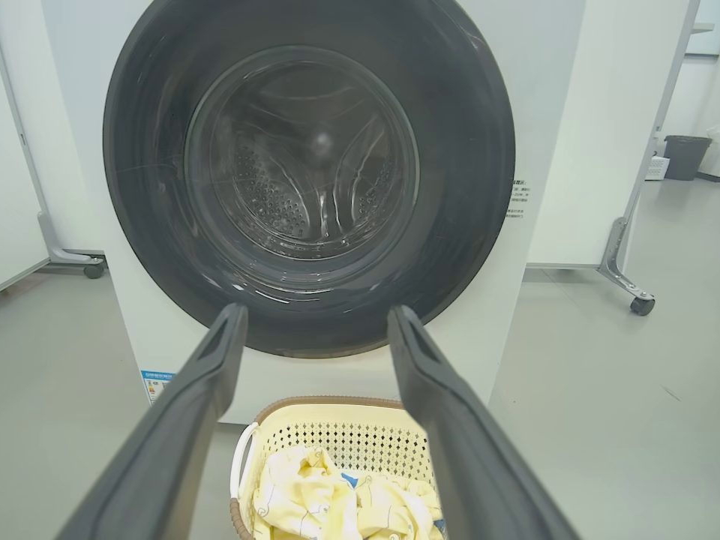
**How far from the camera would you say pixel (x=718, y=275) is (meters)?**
Looks like 1.384 m.

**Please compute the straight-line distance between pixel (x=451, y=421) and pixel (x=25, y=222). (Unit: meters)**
Close to 1.467 m.

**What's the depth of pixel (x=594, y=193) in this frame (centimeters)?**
That's 114.8 cm.

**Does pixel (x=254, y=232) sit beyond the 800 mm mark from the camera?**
No

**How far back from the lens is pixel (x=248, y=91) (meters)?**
It's about 0.421 m away.

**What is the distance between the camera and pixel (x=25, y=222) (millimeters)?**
I'd say 1046 mm.

